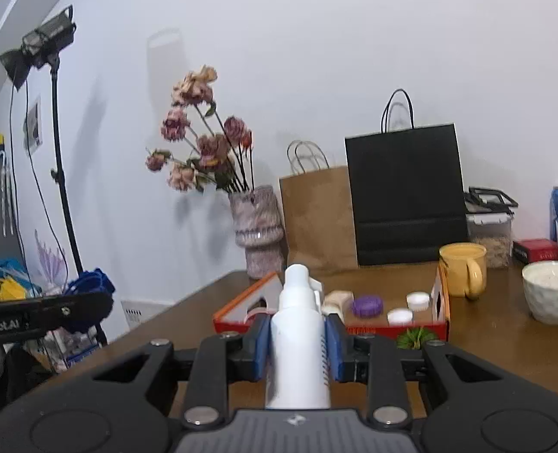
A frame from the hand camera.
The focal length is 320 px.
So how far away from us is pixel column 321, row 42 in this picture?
76.9 cm
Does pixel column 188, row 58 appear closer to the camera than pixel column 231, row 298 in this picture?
No
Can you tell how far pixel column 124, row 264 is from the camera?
135.4 cm
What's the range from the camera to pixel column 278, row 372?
10.9 cm
